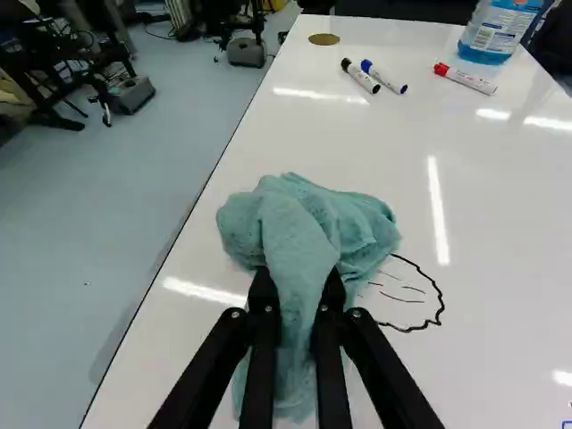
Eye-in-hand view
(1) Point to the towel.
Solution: (308, 228)
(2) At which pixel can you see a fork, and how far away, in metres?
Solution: No fork in view
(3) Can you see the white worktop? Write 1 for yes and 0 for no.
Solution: 1
